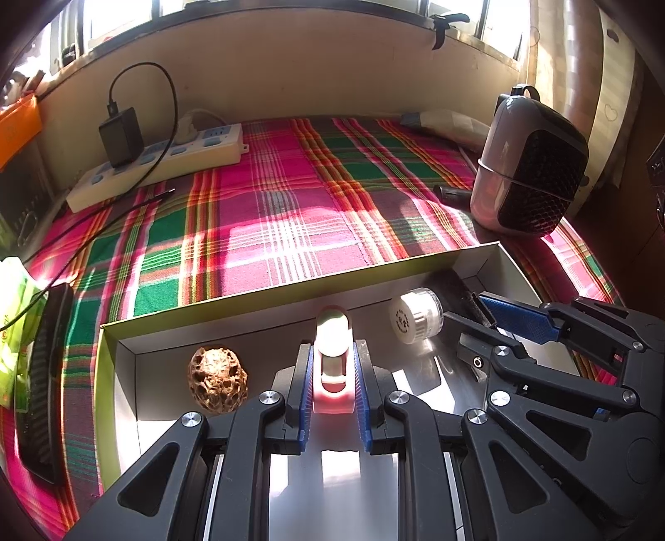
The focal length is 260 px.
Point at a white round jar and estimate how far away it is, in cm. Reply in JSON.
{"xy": [417, 315], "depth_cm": 11.7}
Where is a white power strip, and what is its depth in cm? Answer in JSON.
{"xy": [166, 162], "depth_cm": 21.3}
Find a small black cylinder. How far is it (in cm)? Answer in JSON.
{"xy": [451, 194], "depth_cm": 22.4}
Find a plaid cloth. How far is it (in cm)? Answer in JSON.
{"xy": [291, 217], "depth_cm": 19.2}
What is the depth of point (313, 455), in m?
0.099
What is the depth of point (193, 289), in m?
0.146
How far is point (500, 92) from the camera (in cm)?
34.7
